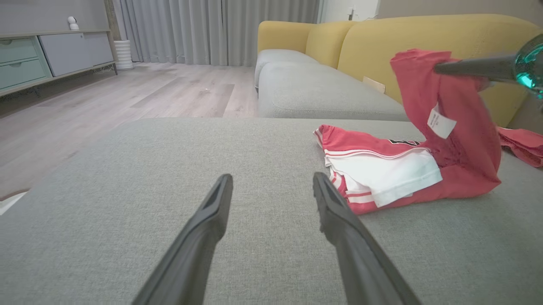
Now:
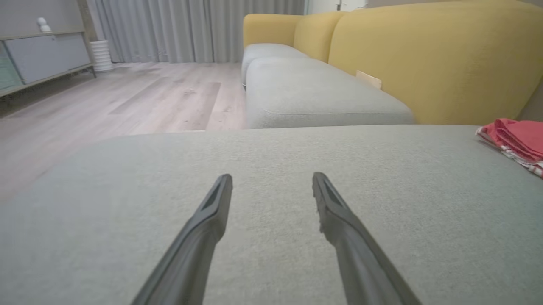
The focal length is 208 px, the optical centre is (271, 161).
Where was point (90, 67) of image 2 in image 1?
[113, 65]
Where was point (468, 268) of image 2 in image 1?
[427, 212]
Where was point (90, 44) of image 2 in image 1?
[114, 43]
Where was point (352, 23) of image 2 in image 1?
[361, 32]
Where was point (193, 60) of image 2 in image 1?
[208, 63]
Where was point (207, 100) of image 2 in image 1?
[221, 100]
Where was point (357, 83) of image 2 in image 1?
[362, 87]
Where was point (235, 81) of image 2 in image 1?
[248, 84]
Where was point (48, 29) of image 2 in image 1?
[76, 28]
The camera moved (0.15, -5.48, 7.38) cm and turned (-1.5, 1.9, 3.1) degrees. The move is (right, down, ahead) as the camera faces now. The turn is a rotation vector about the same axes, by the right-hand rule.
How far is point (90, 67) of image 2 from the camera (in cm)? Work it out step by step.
In image 1: (113, 65)
Lens distortion: too large to triangulate
Depth ≈ 234.6 cm
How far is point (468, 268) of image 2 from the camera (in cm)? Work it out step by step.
In image 1: (427, 212)
Lens distortion: too large to triangulate
Depth ≈ 18.6 cm
